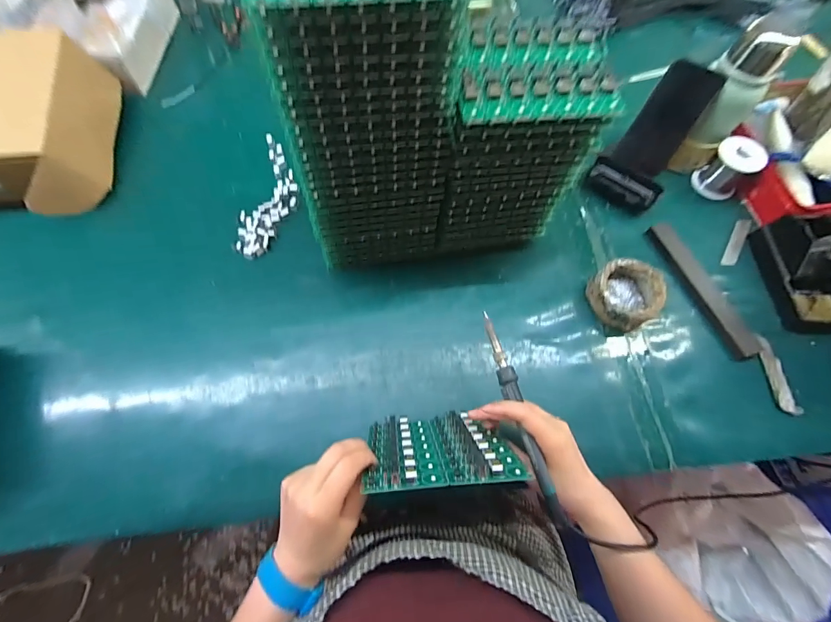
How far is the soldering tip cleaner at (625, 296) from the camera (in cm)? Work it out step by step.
Edge pixels: (585, 295), (667, 295)
Real size ≈ 10.9 cm
Apparent size = 667 − 585 = 82 px
Focal length ≈ 380 px
Depth = focal length × real size / apparent size = 380 × 10.9 / 82 = 50.5 cm
